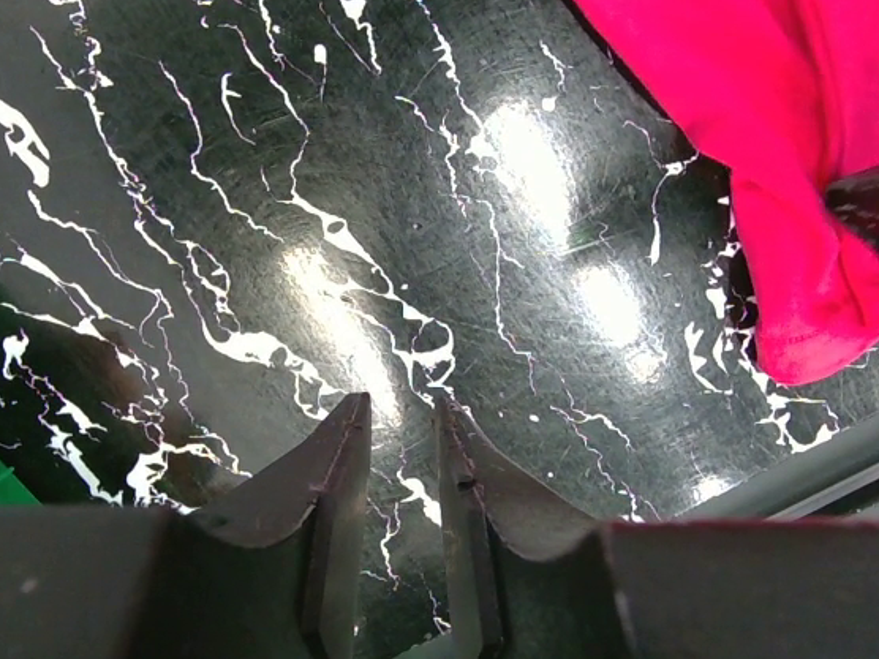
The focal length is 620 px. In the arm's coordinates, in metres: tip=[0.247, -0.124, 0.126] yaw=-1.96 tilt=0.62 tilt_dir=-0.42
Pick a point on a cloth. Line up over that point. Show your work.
Cloth: pixel (775, 51)
Going straight down, the gripper lands at: (399, 310)
Gap right in the picture ~ 0.134 m
Gap up in the picture ~ 0.102 m
Picture right, in the arm's axes = (cos(yaw), sin(yaw)) = (cos(-1.96), sin(-1.96)) = (-0.379, -0.925)
Picture up, in the arm's axes = (-sin(yaw), cos(yaw)) = (0.925, -0.379)
Move = gap right * picture right + gap up * picture up = 0.134 * (-0.379, -0.925) + 0.102 * (0.925, -0.379) = (0.044, -0.163) m
Target = tip + move = (0.247, -0.124) + (0.044, -0.163) = (0.291, -0.287) m
Length of the move = sqrt(0.044**2 + (-0.163)**2) = 0.169 m
Already lined up (within 0.02 m)? 0.169 >= 0.02, so no
